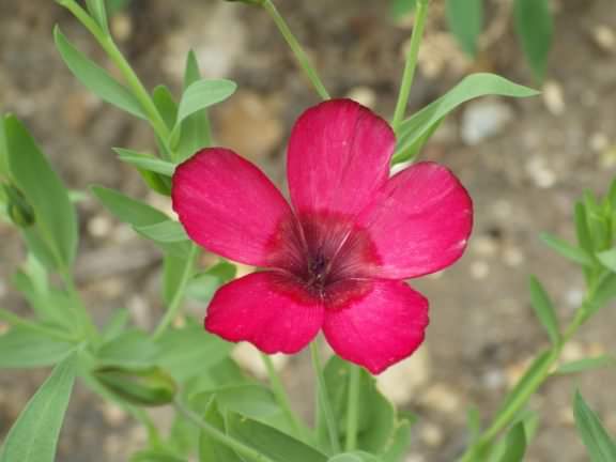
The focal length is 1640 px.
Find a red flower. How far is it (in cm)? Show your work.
Pixel: (326, 239)
Endpoints: (181, 219), (461, 253)
Size in pixels = sqrt((461 - 181)^2 + (253 - 219)^2) = 282 px
Physical size ≈ 3.1 cm
Distance from the camera = focal length * physical size / size in pixels = 1640 * 3.1 / 282 = 18.0 cm
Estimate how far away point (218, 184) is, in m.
0.177
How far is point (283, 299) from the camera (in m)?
0.177
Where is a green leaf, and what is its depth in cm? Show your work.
Pixel: (42, 193)
Endpoints: (9, 116), (72, 262)
Size in pixels = sqrt((72 - 9)^2 + (262 - 116)^2) = 159 px
Physical size ≈ 2.2 cm
Distance from the camera = focal length * physical size / size in pixels = 1640 * 2.2 / 159 = 22.7 cm
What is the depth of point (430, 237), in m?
0.177
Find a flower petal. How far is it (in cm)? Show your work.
Pixel: (231, 208)
Endpoints: (182, 164), (280, 252)
Size in pixels = sqrt((280 - 182)^2 + (252 - 164)^2) = 132 px
Physical size ≈ 1.4 cm
Distance from the camera = focal length * physical size / size in pixels = 1640 * 1.4 / 132 = 17.4 cm
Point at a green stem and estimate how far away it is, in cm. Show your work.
Pixel: (324, 398)
Endpoints: (312, 341), (337, 452)
Size in pixels = sqrt((337 - 312)^2 + (452 - 341)^2) = 114 px
Physical size ≈ 1.4 cm
Distance from the camera = focal length * physical size / size in pixels = 1640 * 1.4 / 114 = 20.1 cm
